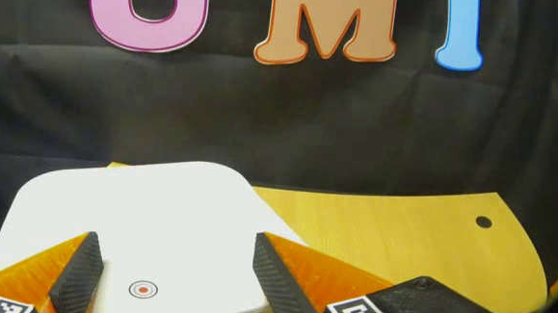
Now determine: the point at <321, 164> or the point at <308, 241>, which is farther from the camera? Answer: The point at <321, 164>
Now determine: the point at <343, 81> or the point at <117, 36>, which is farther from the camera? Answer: The point at <343, 81>
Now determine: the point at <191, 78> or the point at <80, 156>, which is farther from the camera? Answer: The point at <80, 156>
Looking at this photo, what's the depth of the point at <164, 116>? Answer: 642 millimeters
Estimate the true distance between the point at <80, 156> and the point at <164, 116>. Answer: 296 millimeters
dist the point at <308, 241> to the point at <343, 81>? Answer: 372 millimeters
